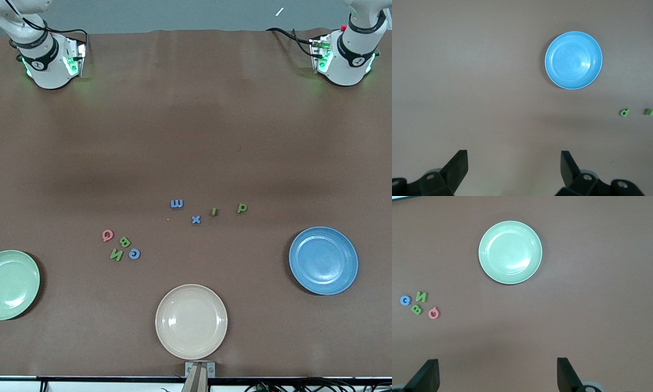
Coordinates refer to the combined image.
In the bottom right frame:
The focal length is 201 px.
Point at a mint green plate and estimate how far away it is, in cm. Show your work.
Location: (510, 252)
Opposite edges: (478, 252), (542, 252)
Size in the image = 542 - 478 = 64 px
Actual size ≈ 20.0 cm
Distance = focal length × actual size / size in the image = 201 × 20.0 / 64 = 62.8 cm
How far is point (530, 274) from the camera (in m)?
0.620
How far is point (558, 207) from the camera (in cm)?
64.3
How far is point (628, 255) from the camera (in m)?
0.630
